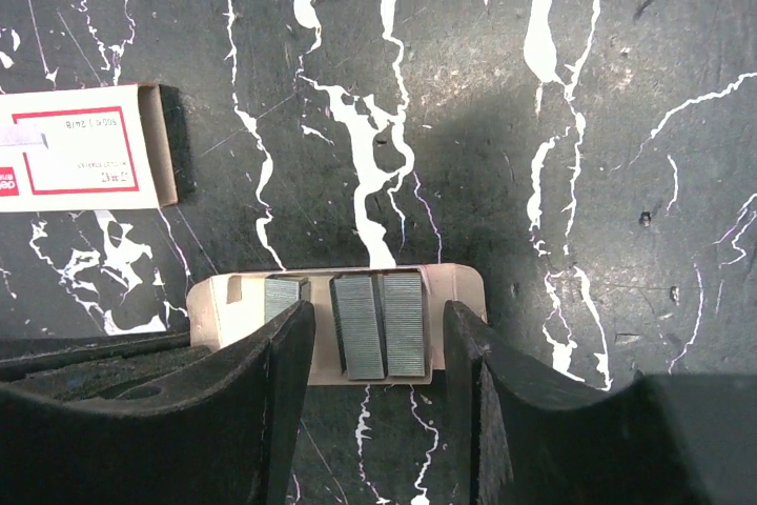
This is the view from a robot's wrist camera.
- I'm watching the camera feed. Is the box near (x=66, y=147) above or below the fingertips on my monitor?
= above
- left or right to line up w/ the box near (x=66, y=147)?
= left
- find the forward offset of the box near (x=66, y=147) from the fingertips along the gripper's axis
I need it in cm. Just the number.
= 4.2
